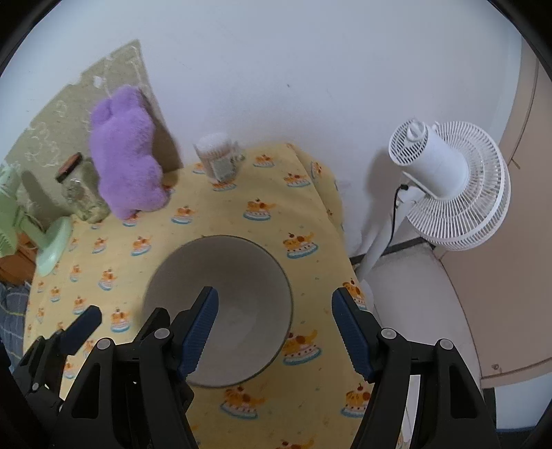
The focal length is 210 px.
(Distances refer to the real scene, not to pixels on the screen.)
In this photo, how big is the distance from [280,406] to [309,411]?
1.11 inches

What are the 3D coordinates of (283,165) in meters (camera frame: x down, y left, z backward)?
(-0.117, -0.015, -0.339)

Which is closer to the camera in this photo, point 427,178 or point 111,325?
point 111,325

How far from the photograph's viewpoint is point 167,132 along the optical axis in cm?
32.0

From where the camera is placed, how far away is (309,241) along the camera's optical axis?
0.25 metres

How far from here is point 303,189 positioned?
30.3cm

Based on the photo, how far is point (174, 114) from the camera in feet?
0.98

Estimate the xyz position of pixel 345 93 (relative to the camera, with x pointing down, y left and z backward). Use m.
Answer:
(-0.275, -0.137, -0.325)

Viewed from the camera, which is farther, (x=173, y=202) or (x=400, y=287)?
(x=400, y=287)

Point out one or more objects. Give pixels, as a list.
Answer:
- bowl [221, 311]

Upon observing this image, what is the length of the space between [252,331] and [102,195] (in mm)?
340

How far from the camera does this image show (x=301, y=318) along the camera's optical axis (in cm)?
20.1

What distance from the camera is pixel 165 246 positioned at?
0.27 meters

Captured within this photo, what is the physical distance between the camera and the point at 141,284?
0.24 m

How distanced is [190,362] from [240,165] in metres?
0.33

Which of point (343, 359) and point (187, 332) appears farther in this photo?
point (343, 359)

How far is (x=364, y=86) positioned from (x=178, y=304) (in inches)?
18.05

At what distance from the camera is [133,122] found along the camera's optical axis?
0.23 metres
